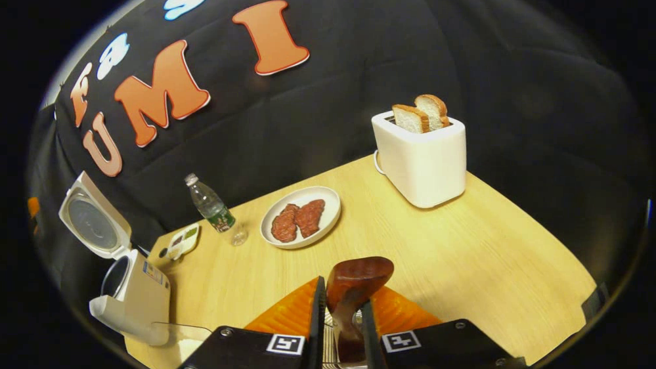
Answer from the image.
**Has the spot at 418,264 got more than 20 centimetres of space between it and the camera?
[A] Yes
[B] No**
A

